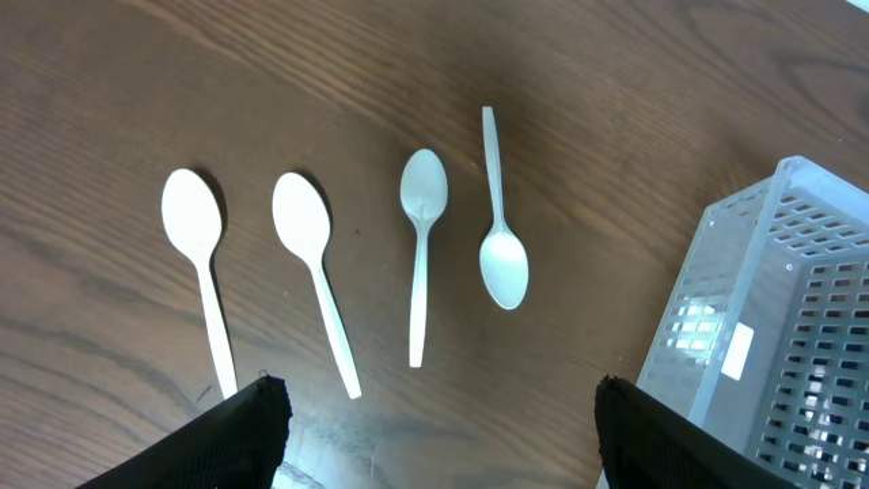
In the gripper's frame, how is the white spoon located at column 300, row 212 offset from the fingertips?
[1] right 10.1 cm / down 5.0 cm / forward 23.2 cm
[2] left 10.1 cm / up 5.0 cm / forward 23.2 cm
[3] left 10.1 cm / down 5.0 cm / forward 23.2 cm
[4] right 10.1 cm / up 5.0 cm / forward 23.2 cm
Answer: 3
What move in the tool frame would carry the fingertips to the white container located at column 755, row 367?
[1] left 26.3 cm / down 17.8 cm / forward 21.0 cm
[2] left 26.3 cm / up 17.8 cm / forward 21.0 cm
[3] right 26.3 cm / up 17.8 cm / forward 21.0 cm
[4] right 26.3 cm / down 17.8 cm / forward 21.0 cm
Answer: 4
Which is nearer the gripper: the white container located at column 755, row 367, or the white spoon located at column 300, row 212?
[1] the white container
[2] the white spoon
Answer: 2
